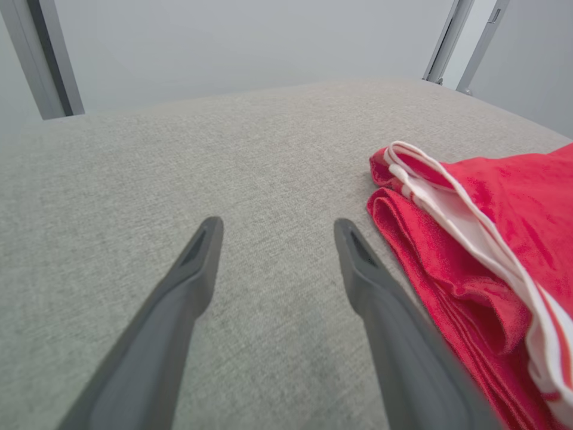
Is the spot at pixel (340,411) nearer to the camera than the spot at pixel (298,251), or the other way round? The spot at pixel (340,411)
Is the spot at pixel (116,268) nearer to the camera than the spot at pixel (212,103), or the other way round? The spot at pixel (116,268)
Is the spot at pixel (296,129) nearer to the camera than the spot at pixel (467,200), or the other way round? The spot at pixel (467,200)
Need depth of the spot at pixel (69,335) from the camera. Approx. 4 inches
